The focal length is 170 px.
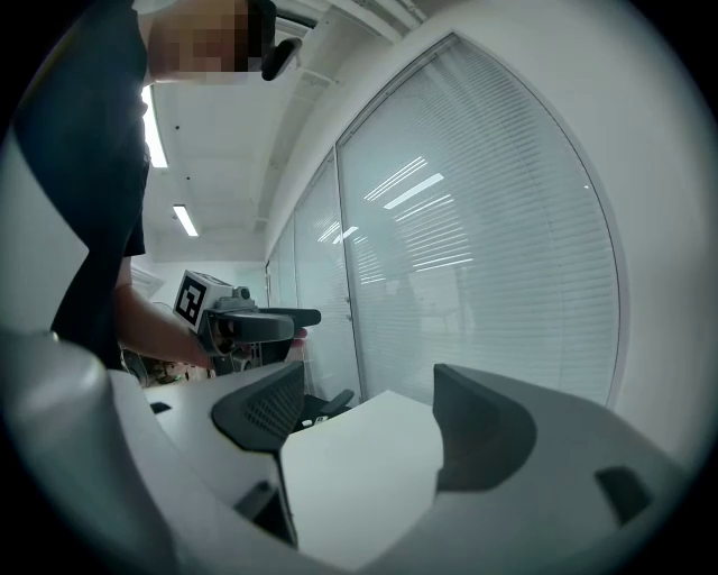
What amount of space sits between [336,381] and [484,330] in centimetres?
112.0

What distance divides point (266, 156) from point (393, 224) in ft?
8.66

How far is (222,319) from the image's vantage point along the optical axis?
16.5 cm

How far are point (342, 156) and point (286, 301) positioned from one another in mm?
1971

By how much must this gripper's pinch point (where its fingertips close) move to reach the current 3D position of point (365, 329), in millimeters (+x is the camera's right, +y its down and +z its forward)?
(22, 198, 792)

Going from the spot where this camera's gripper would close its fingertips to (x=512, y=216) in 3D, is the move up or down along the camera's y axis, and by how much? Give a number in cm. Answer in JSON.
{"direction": "up", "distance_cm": 23.9}

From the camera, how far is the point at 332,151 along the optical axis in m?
1.11

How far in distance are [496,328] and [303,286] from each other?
5.211ft

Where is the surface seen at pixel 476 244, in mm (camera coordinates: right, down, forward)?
(347, -119, 455)

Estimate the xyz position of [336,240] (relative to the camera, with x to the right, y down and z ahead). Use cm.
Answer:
(-17.4, -27.8, 108.8)

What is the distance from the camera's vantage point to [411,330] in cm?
66.1

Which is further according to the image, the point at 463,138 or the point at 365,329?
the point at 365,329

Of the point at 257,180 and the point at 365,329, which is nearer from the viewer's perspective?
the point at 365,329

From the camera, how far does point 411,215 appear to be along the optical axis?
25.09 inches

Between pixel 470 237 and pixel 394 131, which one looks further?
pixel 394 131

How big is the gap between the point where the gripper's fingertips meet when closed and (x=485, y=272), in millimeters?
507

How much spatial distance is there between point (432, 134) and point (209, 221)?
5.12 meters

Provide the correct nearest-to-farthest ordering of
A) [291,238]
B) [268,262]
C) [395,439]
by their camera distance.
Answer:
1. [395,439]
2. [291,238]
3. [268,262]

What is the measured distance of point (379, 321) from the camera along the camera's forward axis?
0.80 meters

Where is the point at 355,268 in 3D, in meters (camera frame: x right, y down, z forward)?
(-0.041, -0.079, 0.943)

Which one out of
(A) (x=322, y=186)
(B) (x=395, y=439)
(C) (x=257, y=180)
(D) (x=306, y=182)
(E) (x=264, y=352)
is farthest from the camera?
(C) (x=257, y=180)

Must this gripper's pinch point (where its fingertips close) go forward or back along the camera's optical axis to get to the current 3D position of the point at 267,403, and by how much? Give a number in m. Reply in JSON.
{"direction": "back", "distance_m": 0.053}

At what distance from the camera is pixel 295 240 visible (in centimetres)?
185.1

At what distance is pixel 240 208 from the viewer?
3246 millimetres

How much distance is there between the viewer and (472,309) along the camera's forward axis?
0.47m

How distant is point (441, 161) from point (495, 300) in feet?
1.68

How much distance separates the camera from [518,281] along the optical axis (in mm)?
366
